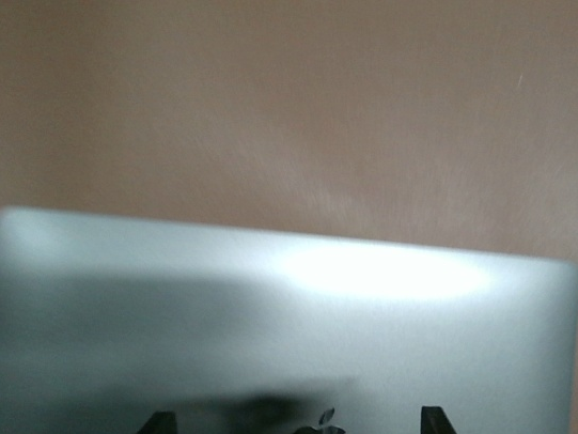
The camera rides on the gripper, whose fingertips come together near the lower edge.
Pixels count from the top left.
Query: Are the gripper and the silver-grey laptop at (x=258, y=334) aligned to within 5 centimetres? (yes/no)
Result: yes
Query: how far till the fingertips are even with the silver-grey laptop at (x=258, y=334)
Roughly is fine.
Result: 0.04 metres
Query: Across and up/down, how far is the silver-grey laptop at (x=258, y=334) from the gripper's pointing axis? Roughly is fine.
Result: 0.02 metres to the left, 0.02 metres up
